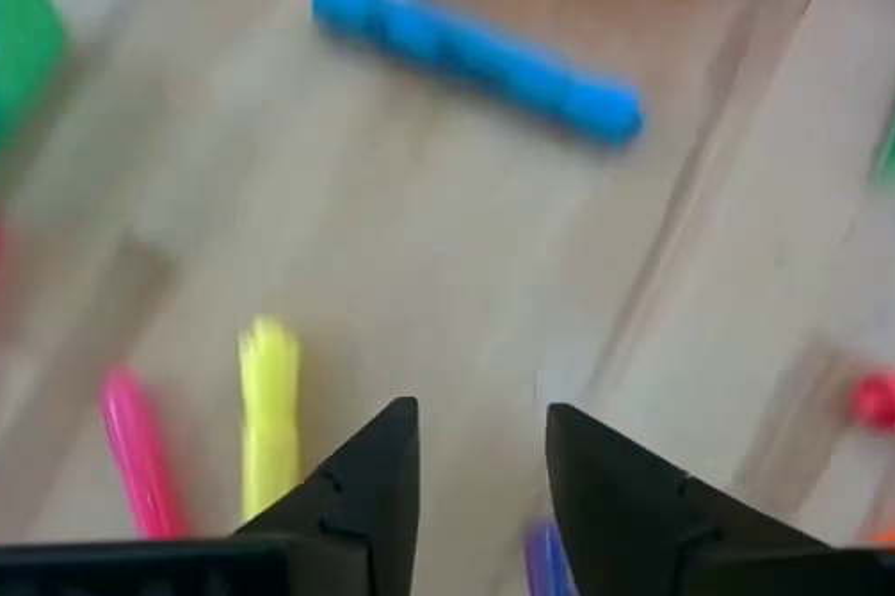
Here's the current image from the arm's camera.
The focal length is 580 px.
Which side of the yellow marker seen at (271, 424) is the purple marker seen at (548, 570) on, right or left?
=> right
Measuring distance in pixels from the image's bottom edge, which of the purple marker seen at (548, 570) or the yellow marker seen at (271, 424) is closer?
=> the purple marker
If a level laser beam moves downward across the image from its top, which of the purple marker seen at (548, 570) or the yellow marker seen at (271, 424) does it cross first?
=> the yellow marker
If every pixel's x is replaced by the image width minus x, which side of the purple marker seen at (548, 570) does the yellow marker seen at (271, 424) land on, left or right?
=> right
